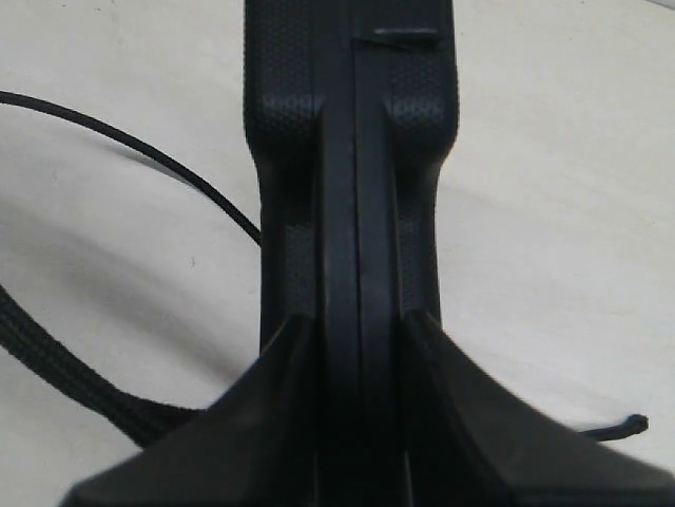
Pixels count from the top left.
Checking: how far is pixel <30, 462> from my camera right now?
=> I'd estimate 11.8 inches.
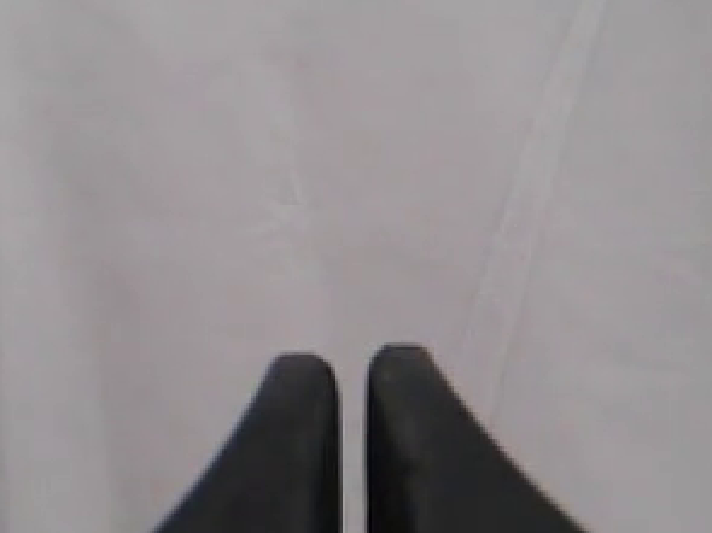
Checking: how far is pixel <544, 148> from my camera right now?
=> I'd estimate 31.8 inches.
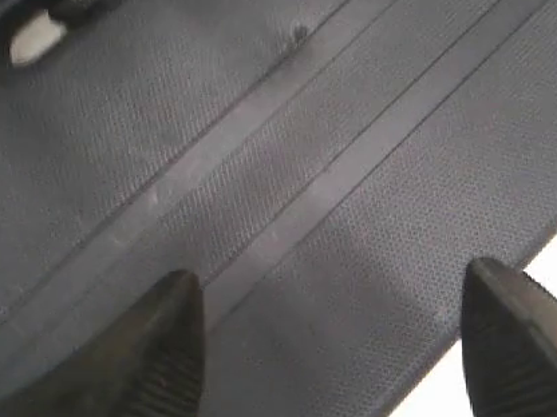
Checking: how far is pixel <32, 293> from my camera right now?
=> I'd estimate 8.9 inches.
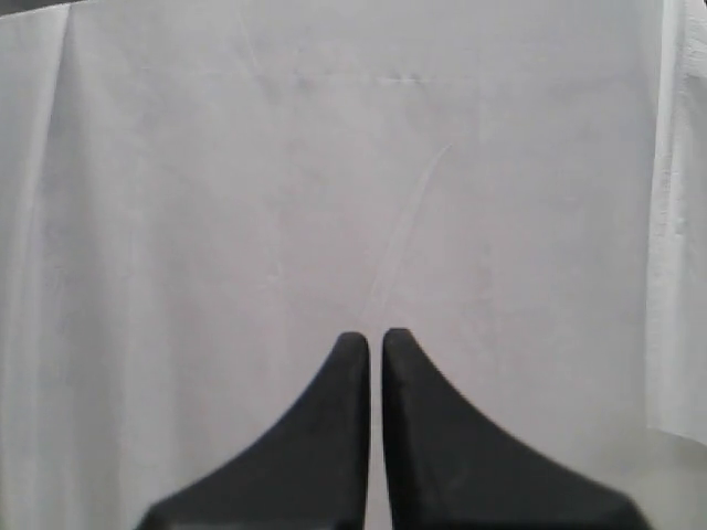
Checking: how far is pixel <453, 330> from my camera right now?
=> I'd estimate 30.5 inches.
